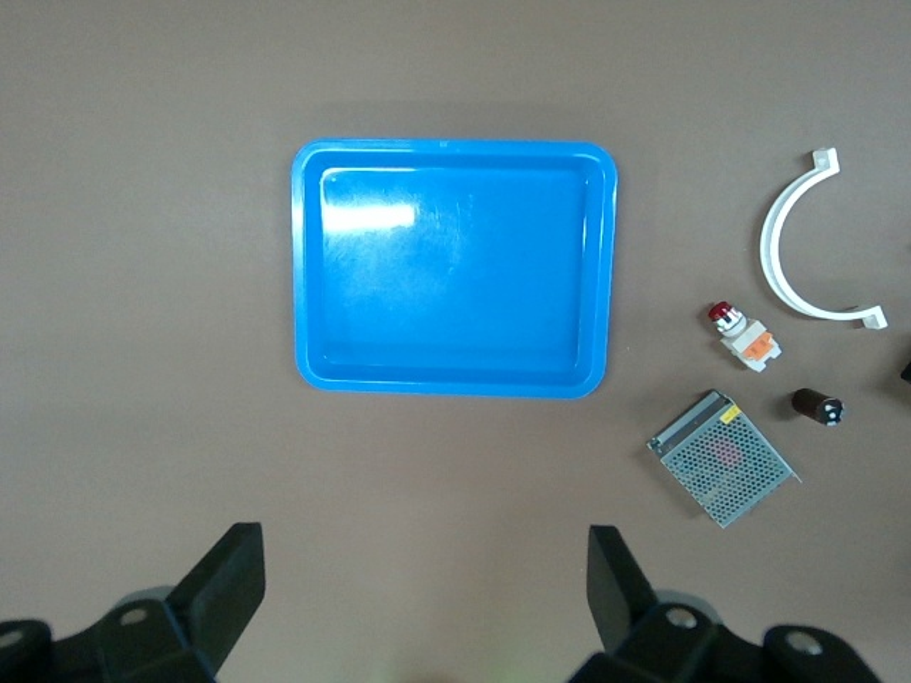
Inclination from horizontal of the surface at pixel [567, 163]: 62 degrees
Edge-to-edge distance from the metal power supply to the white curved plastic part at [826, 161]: 11.3 centimeters
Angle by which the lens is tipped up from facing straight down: 9 degrees
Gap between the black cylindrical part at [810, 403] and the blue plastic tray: 21.9 centimeters
